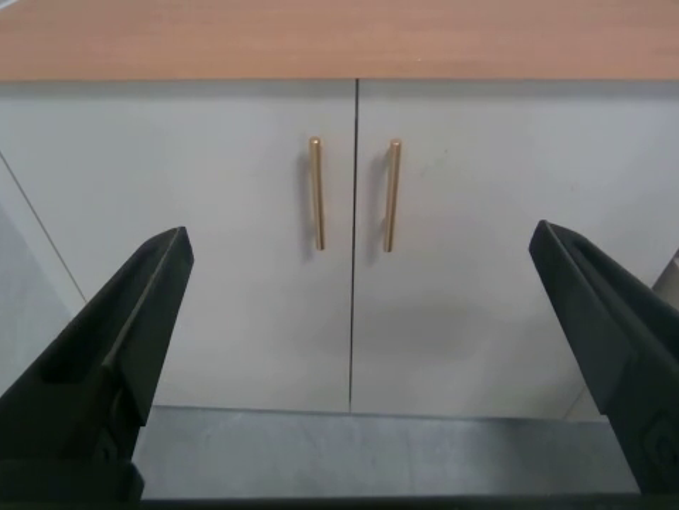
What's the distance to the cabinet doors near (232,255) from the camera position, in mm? roughly 614 millimetres
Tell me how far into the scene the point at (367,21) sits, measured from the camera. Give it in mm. roughly 509 millimetres
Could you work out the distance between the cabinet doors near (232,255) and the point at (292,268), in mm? roughly 81 millimetres
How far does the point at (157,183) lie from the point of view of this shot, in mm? roughly 532 millimetres
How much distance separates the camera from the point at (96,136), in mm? roughly 489 millimetres
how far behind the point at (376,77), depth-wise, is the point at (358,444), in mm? roughly 584 millimetres
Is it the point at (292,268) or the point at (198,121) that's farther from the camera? the point at (292,268)
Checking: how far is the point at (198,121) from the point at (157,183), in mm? roughly 106 millimetres
